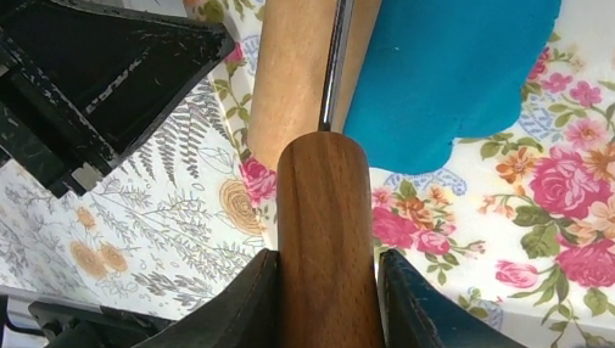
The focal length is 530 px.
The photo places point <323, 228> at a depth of 13.4 centimeters.
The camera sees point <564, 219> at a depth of 21.5 centimeters.
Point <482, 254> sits 24.5 centimeters from the camera.
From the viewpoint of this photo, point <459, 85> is 20.6 centimeters away.
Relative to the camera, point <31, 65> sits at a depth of 18.6 centimeters.
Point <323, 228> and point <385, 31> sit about 10.9 centimeters from each other.
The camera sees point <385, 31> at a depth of 21.2 centimeters.
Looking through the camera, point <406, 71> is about 21.6 centimeters away.
